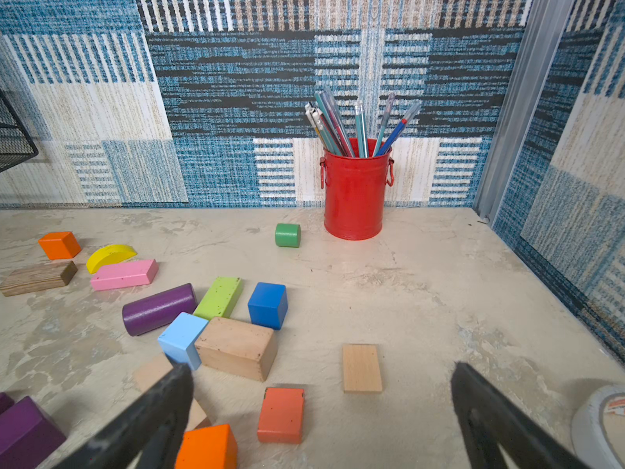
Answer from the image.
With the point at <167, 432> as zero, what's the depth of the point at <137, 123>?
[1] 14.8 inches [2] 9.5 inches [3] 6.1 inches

[1]

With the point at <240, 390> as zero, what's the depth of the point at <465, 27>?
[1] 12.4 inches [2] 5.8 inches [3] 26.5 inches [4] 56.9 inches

[2]

